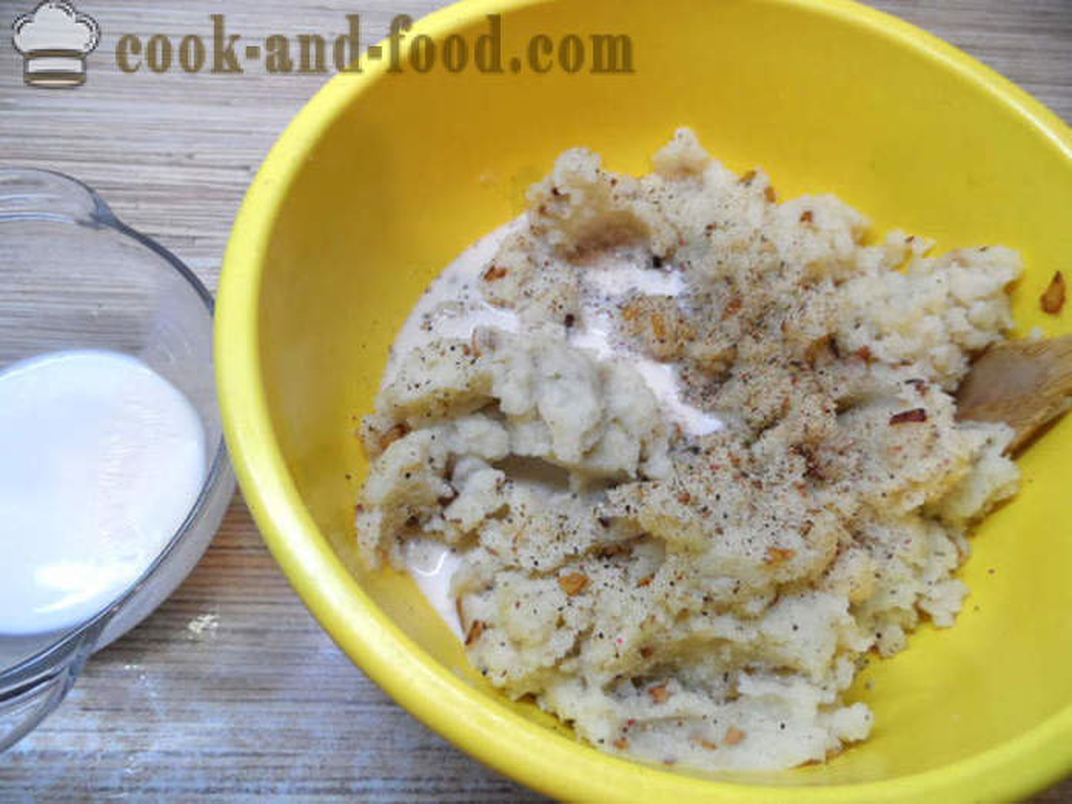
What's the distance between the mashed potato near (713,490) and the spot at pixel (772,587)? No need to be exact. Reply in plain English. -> The actual distance between the mashed potato near (713,490) and the spot at pixel (772,587) is close to 3 cm.
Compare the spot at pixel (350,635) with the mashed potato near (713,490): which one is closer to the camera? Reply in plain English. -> Of the spot at pixel (350,635) and the mashed potato near (713,490), nearest the camera position is the spot at pixel (350,635).
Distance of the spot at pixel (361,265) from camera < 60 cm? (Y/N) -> Y
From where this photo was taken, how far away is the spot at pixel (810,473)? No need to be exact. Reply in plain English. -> Relative to the camera, the spot at pixel (810,473) sits at a depth of 28 cm.
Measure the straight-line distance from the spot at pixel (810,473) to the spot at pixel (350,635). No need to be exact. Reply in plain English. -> The spot at pixel (810,473) and the spot at pixel (350,635) sit about 12 cm from each other.
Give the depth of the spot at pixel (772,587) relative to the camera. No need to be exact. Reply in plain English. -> Seen from the camera, the spot at pixel (772,587) lies at a depth of 26 cm.
